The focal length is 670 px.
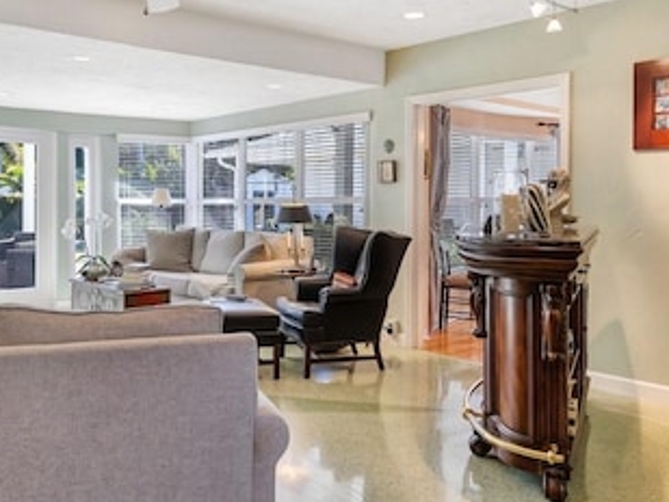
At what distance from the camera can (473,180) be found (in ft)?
25.1

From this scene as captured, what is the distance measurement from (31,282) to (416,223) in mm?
4519

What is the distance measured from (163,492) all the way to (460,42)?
4579 mm

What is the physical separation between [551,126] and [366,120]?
10.5 feet

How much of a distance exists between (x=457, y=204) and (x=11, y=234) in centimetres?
500

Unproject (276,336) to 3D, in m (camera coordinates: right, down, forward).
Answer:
(-0.44, 0.62, 4.90)

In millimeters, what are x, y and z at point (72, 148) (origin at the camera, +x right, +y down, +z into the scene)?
(-3120, -1222, 7635)

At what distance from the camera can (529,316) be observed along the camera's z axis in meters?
3.03

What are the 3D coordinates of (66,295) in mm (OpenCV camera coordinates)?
(-3214, 528, 7743)

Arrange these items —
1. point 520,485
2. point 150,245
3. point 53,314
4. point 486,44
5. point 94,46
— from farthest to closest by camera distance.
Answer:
point 150,245
point 486,44
point 94,46
point 520,485
point 53,314

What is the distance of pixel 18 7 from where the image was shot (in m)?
3.74

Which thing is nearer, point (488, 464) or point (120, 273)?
point (488, 464)

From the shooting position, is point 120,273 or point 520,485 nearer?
point 520,485

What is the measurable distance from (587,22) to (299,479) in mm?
3535

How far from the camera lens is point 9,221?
7265 mm

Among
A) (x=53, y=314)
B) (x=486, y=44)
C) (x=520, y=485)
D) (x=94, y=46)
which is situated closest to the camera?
(x=53, y=314)

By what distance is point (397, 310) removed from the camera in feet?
19.9

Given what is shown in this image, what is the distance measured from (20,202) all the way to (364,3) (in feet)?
16.1

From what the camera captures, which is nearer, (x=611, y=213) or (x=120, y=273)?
(x=611, y=213)

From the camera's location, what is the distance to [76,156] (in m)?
7.77

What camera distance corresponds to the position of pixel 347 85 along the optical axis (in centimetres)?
597

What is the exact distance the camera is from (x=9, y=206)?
23.8 feet

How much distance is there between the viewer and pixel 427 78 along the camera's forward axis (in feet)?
18.6
